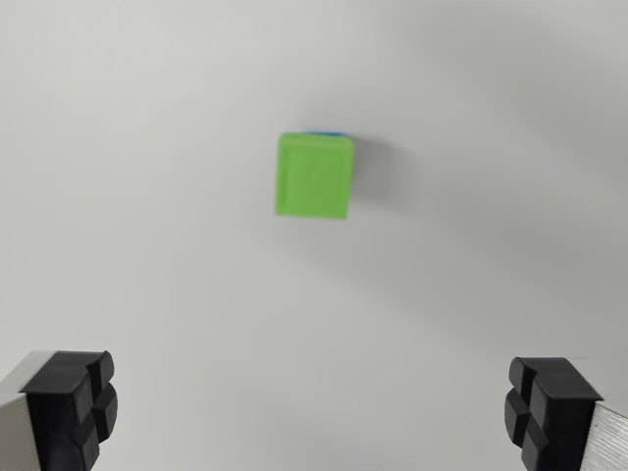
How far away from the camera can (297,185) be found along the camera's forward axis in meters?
0.359

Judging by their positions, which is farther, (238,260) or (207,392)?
(207,392)

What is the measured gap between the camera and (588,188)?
1.520 feet

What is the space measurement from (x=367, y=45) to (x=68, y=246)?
33.6 cm

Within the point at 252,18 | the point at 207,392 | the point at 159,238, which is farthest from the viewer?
the point at 207,392

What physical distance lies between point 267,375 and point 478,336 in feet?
0.719

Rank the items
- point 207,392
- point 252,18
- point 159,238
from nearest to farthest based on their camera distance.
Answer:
point 252,18
point 159,238
point 207,392

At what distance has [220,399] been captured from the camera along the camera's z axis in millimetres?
524

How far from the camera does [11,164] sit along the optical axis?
459mm

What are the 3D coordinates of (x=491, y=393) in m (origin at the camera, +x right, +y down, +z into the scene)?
(0.176, 0.163, 0.520)

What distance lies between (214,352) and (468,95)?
34.9cm

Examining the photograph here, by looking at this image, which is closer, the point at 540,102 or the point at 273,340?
the point at 540,102

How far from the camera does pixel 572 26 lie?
16.79 inches

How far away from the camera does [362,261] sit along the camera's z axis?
0.483 meters

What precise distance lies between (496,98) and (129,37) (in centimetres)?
32.4

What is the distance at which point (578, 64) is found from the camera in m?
0.435

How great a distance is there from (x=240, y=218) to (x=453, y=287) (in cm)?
21.8

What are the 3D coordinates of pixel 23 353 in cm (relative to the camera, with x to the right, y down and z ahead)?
(-30.5, 11.9, 51.1)

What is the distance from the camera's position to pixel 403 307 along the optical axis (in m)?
0.496

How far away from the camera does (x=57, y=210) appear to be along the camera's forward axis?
0.470m

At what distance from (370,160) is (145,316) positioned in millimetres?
271

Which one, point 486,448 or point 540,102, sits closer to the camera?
point 540,102

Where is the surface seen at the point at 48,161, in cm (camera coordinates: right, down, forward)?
(-25.0, -6.9, 45.8)
